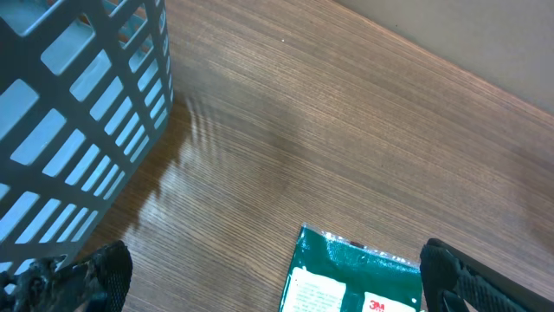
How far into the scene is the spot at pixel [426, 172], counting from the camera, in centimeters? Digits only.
34.4
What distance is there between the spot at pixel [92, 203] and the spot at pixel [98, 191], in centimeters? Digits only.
0.9
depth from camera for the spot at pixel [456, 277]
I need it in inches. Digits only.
2.9
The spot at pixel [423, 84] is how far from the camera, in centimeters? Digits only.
39.2
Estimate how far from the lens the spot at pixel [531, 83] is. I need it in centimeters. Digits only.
38.9
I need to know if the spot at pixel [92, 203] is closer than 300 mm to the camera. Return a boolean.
true
